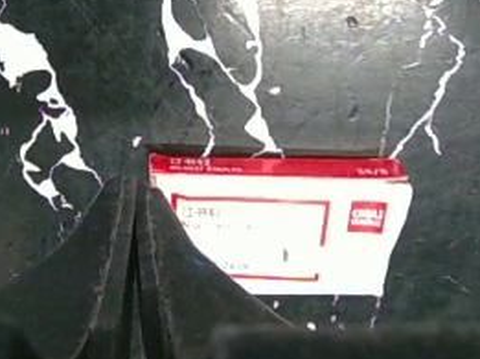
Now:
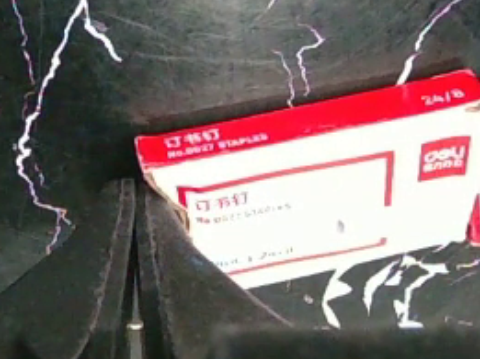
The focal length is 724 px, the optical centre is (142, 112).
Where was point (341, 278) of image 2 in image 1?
out of view
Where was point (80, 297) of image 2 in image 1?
on the gripper
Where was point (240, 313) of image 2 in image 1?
on the gripper
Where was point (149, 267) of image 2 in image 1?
on the gripper
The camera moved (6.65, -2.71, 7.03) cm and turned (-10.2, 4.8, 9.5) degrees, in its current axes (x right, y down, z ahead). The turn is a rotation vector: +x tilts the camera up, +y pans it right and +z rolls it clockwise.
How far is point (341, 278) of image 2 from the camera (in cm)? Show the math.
In image 1: out of view, so can't triangulate
Depth ≈ 17.7 cm
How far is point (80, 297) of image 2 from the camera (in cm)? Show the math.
In image 1: it moves with the camera, so can't triangulate
Depth ≈ 8.6 cm
